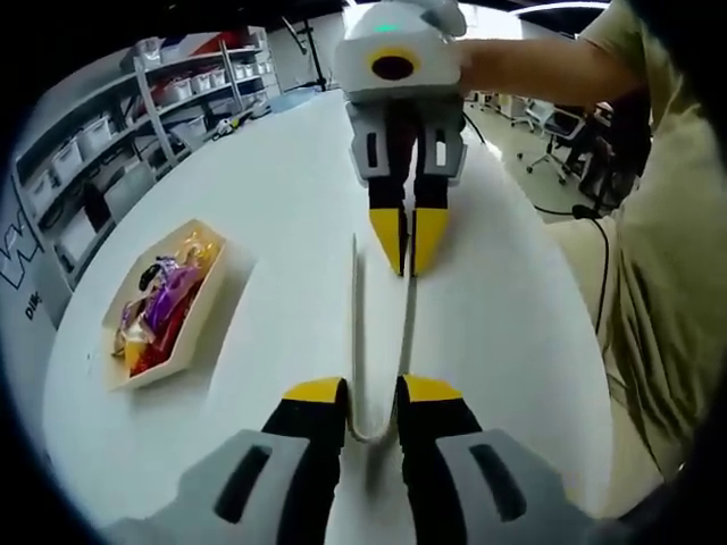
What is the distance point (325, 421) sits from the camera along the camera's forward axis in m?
0.069

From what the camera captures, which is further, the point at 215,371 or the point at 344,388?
the point at 215,371

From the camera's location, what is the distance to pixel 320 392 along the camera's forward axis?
0.300 ft

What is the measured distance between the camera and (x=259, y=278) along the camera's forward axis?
0.188m

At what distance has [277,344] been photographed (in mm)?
146

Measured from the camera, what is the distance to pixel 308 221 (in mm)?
230

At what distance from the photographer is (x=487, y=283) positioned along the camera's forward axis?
152 mm

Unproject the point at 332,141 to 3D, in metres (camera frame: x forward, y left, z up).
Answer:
(0.398, 0.068, 0.245)

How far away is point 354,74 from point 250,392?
202 mm

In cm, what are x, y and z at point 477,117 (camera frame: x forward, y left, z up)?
(290.6, -171.5, 243.4)

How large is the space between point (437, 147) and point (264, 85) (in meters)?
4.421

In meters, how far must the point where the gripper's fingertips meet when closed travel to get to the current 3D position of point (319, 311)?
0.052

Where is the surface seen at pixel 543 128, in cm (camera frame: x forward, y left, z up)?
(128.7, -141.9, 116.4)

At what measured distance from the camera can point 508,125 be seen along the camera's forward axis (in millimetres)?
2620

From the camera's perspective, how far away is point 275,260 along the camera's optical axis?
200 millimetres

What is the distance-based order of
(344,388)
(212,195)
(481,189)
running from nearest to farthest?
(344,388) → (481,189) → (212,195)

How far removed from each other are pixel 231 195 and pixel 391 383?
0.353 metres

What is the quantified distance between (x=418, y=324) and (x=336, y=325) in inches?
2.03

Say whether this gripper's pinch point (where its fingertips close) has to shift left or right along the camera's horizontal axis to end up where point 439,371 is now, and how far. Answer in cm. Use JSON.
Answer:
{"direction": "right", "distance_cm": 4.1}

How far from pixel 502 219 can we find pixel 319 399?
20.4cm

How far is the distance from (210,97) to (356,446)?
3718mm

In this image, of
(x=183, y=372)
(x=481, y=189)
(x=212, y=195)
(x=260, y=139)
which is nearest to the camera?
(x=183, y=372)

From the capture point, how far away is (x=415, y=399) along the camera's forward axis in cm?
8.7

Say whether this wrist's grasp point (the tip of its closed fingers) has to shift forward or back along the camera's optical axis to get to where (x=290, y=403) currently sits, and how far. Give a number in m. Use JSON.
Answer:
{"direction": "back", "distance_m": 0.048}

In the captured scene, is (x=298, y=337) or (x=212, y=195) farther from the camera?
(x=212, y=195)

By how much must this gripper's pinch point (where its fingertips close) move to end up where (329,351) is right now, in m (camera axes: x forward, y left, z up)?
(0.014, 0.021, 0.003)

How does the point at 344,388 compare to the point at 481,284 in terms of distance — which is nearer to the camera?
the point at 344,388
